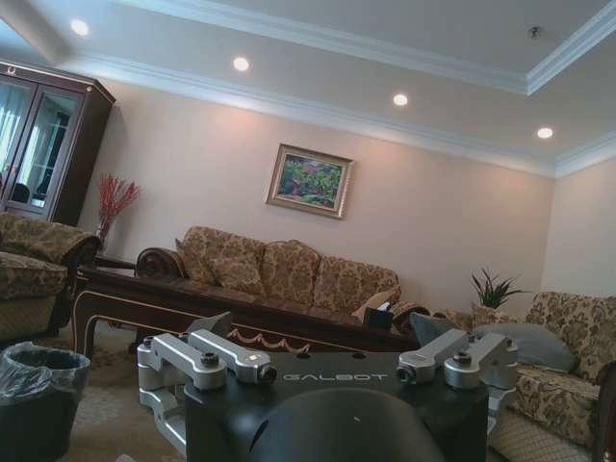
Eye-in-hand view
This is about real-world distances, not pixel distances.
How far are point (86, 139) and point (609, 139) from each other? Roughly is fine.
My estimate is 4.8 metres.
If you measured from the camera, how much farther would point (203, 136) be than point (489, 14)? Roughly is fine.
That's about 1.4 metres.
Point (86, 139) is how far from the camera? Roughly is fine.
Its depth is about 3.6 metres.
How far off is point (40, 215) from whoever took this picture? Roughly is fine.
I'd estimate 3.3 metres.
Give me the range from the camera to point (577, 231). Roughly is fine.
The depth is 3.5 metres.
